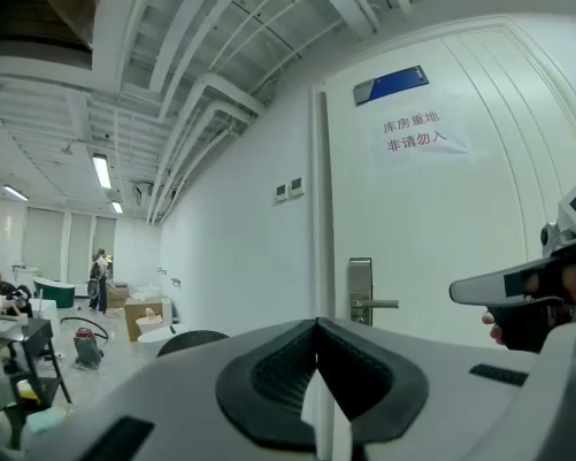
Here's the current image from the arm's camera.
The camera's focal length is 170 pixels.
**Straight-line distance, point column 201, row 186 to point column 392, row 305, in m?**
2.18 metres

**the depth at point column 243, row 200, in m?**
1.21 metres

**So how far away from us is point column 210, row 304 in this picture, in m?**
1.50 metres

